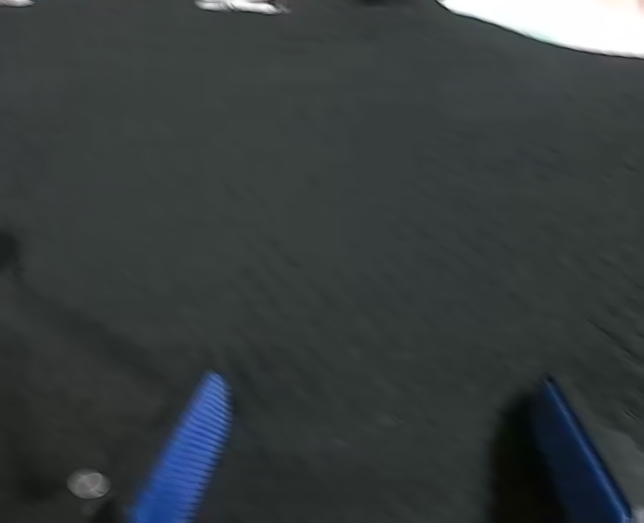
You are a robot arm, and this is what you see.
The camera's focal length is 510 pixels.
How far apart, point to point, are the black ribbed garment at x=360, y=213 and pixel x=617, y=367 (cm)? 8.3 centimeters
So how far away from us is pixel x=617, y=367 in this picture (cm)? 11.1 centimeters
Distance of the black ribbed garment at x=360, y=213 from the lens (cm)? 14.5 centimeters
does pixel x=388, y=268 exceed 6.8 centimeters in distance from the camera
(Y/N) Y
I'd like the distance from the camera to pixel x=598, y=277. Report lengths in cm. 12.7 centimeters
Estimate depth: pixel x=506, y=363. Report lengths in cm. 11.7 centimeters
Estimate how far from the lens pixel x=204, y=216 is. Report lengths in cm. 14.7 centimeters
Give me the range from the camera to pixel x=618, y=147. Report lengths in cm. 15.4 centimeters
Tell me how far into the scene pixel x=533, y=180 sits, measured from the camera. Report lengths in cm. 15.0 centimeters
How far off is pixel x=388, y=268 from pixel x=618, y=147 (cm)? 9.9 centimeters
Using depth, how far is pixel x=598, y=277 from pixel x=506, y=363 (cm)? 3.9 centimeters
